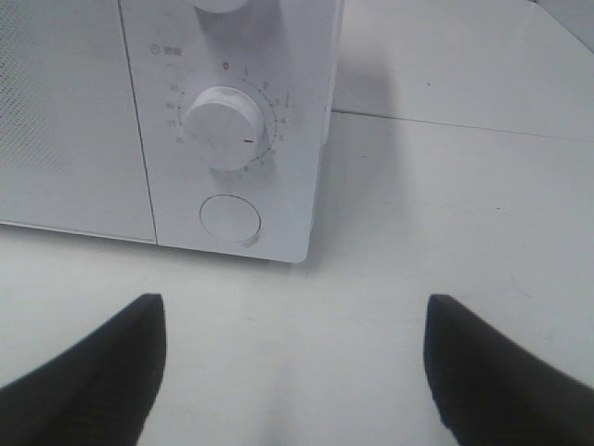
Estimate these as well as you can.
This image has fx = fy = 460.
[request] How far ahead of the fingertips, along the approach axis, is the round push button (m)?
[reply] 0.146 meters
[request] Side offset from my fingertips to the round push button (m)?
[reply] left: 0.036 meters
